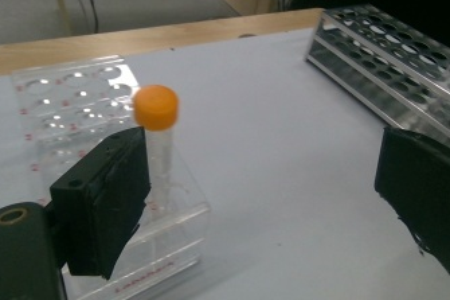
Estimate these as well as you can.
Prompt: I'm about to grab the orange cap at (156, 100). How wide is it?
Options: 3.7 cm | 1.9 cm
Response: 1.9 cm

